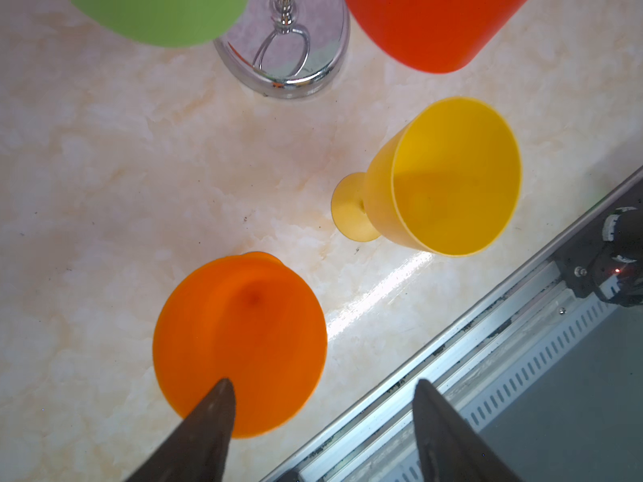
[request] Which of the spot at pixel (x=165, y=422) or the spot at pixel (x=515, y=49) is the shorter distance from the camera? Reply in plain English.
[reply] Should be the spot at pixel (x=165, y=422).
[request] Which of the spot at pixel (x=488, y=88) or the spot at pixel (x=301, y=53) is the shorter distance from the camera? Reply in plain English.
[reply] Should be the spot at pixel (x=301, y=53).
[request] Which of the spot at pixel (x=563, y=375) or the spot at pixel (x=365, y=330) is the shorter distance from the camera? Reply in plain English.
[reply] Should be the spot at pixel (x=365, y=330).
